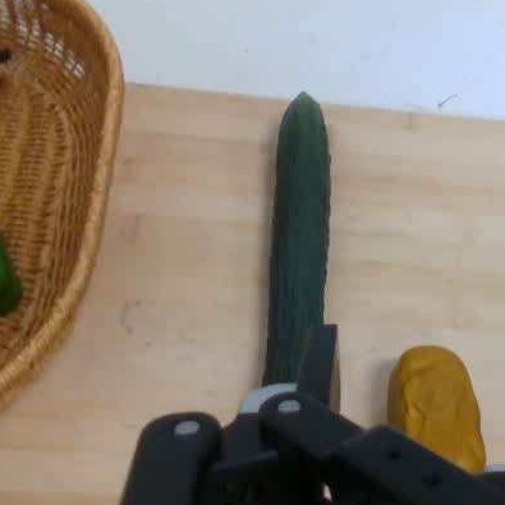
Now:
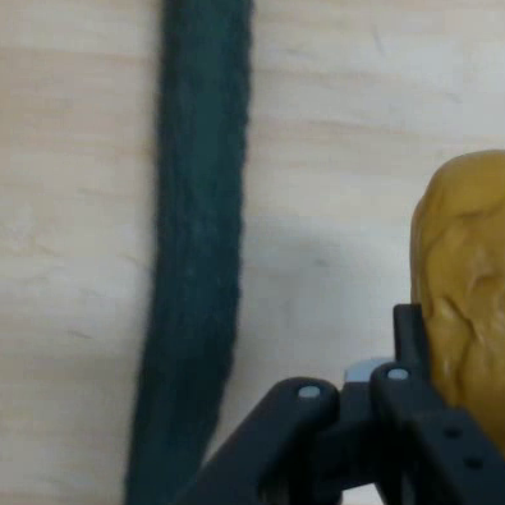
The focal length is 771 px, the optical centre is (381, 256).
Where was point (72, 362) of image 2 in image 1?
[216, 412]
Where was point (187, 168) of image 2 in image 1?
[295, 286]
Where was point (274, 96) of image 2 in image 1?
[342, 246]
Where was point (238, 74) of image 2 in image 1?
[323, 231]
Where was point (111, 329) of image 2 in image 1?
[241, 391]
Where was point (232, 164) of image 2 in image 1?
[321, 284]
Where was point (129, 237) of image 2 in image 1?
[251, 333]
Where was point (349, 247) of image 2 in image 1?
[393, 340]
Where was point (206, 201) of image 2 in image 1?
[306, 306]
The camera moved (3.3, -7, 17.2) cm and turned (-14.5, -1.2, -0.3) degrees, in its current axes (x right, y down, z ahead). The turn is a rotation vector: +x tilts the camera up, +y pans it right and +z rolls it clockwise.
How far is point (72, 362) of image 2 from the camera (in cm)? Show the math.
Match in image 1: (216, 412)
Lens distortion: small
With the camera's turn undone = (216, 412) rotated by (14.5, 1.2, 0.3) degrees = (235, 214)
Shift in x = 235 - 72 = 163 px
Pixels from centre = 235 - 381 = -146 px
Depth = (focal length * move right - pixels from centre * move ahead) / shift = (771 * 3.3 - (-146) * 17.2) / 163 = (2544.3 - (-2511.2)) / 163 = 5055.5 / 163 = 31.0 cm
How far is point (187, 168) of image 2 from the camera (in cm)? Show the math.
Match in image 1: (295, 286)
Lens distortion: small
With the camera's turn undone = (295, 286) rotated by (14.5, 1.2, 0.3) degrees = (310, 88)
Shift in x = 310 - 187 = 123 px
Pixels from centre = 310 - 381 = -71 px
Depth = (focal length * move right - pixels from centre * move ahead) / shift = (771 * 3.3 - (-71) * 17.2) / 123 = (2544.3 - (-1221.2)) / 123 = 3765.5 / 123 = 30.6 cm
